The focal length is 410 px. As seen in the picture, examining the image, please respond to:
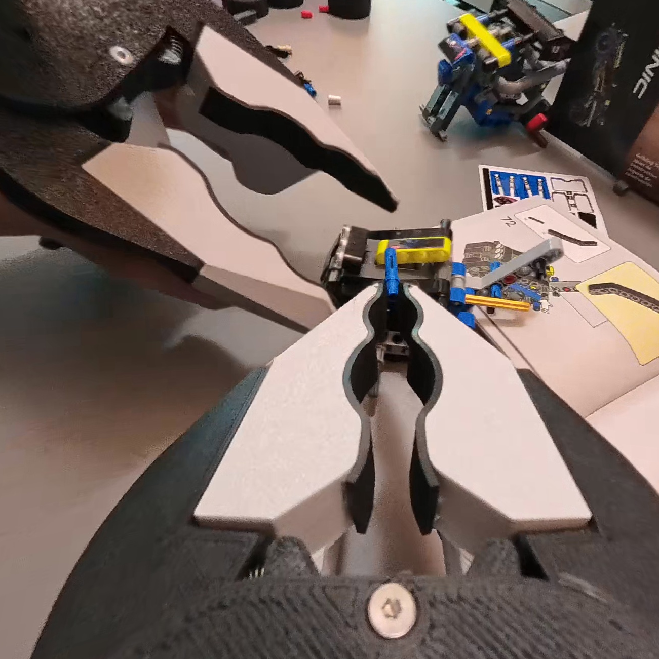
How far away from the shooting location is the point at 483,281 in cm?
18.8

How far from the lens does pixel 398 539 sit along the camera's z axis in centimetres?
15.1

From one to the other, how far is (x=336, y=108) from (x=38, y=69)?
23.4 centimetres

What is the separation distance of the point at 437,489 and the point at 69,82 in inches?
5.62

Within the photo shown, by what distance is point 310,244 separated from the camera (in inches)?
9.33

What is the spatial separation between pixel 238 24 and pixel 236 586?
0.620 feet

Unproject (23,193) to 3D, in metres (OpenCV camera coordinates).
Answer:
(-0.078, -0.036, 0.121)

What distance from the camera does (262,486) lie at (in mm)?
71

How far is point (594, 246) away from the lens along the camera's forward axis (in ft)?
0.692

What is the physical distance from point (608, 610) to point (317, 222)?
0.227m

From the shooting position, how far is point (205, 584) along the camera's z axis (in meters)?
0.059

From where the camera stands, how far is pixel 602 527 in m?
0.057

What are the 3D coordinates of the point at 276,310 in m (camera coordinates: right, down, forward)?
(-0.017, -0.007, 0.150)

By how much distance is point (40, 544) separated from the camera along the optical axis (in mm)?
160

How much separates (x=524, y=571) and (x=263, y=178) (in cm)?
19.4

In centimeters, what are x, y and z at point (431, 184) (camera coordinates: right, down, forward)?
(7.0, -9.8, 26.4)

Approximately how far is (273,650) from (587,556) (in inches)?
1.72

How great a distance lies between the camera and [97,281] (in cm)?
22.5
